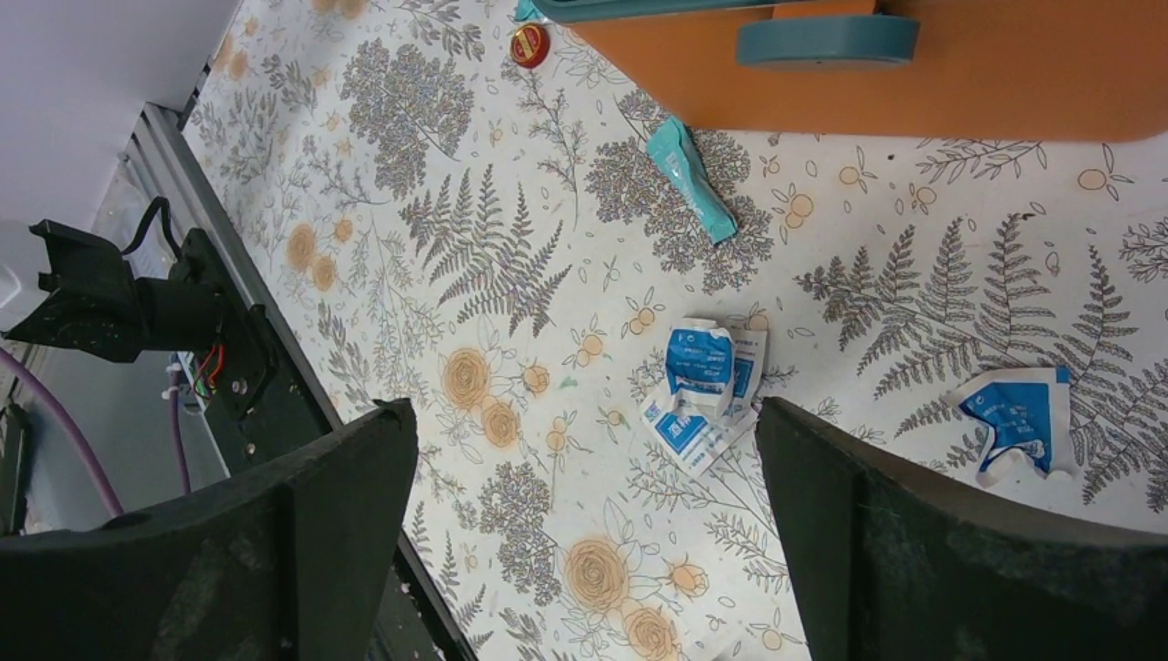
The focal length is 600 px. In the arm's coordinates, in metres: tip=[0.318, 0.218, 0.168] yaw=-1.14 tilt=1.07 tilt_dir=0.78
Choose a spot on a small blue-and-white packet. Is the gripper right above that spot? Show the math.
Small blue-and-white packet: pixel (1015, 398)
Going straight down, the gripper lands at: (767, 401)
Offset right in the picture ≈ 0.098 m
Offset up in the picture ≈ 0.001 m
Picture right, in the arm's axes = (cos(yaw), sin(yaw)) = (cos(-1.14), sin(-1.14)) = (0.418, -0.909)
Picture up, in the arm's axes = (-sin(yaw), cos(yaw)) = (0.909, 0.418)
Move = offset right × picture right + offset up × picture up = 0.098 × (0.418, -0.909) + 0.001 × (0.909, 0.418) = (0.042, -0.089) m
Goal = tip + move = (0.318, 0.218) + (0.042, -0.089) = (0.360, 0.129) m
Length of the move = √(0.042² + (-0.089)²) = 0.098 m
Lined up (within 0.02 m)? 0.098 ≥ 0.02, so no
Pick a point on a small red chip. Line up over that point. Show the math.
Small red chip: pixel (529, 42)
Going straight down, the gripper lands at: (767, 401)
Offset right in the picture ≈ -0.138 m
Offset up in the picture ≈ 0.223 m
Picture right, in the arm's axes = (cos(yaw), sin(yaw)) = (cos(-1.14), sin(-1.14)) = (0.418, -0.909)
Picture up, in the arm's axes = (-sin(yaw), cos(yaw)) = (0.909, 0.418)
Move = offset right × picture right + offset up × picture up = -0.138 × (0.418, -0.909) + 0.223 × (0.909, 0.418) = (0.145, 0.219) m
Goal = tip + move = (0.318, 0.218) + (0.145, 0.219) = (0.463, 0.437) m
Length of the move = √(0.145² + 0.219²) = 0.263 m
Lined up before the move (within 0.02 m)? 0.263 ≥ 0.02, so no
